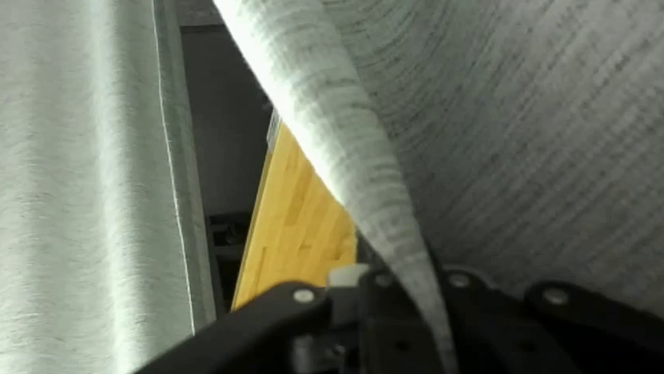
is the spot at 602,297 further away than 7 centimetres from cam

yes

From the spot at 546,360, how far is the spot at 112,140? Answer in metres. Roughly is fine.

about 1.19 metres

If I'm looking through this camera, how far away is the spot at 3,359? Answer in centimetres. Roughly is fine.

about 97 centimetres

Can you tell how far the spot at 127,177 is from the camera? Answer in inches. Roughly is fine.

about 44 inches

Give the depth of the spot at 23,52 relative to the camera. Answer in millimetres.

about 1397 millimetres

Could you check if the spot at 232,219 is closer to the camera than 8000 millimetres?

yes

